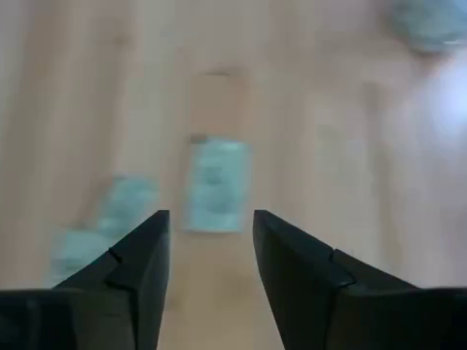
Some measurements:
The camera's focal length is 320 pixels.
the packet grasp width: 4 centimetres
the packet measured length: 6 centimetres
